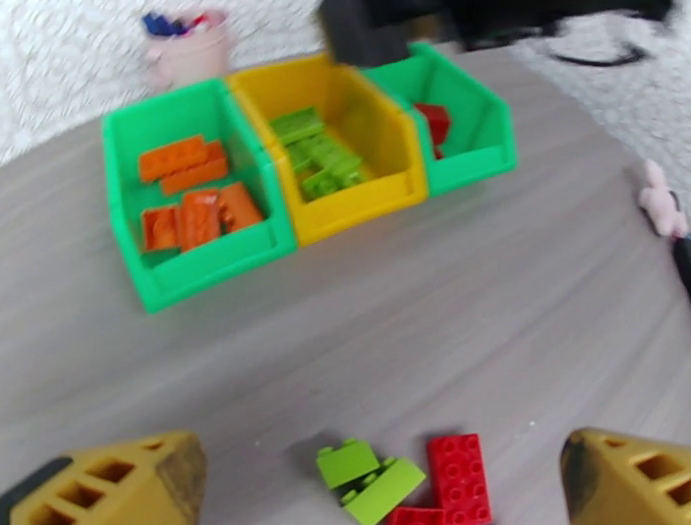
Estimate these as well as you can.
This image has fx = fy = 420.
So how far away from us is the table at pixel (513, 301) in this picture in cm? Round it. -> 33cm
camera to the red bricks at pixel (457, 488) distance pls
(in cm) Round it. -> 22cm
Between point (173, 471) and the yellow bin at pixel (356, 207), which is nearer the lens? -> point (173, 471)
Could you check which is nearer to the camera, point (228, 266) or point (151, 6)? -> point (228, 266)
Quick check: how far is the red bricks at pixel (457, 488) from the table at pixel (513, 301) in cm? Round it. -> 17cm
In the actual world, the yellow bin at pixel (356, 207) is how far from point (461, 142) in cm? Round it. -> 19cm
Which is the more faraway one, point (431, 369) or point (683, 286)? -> point (683, 286)
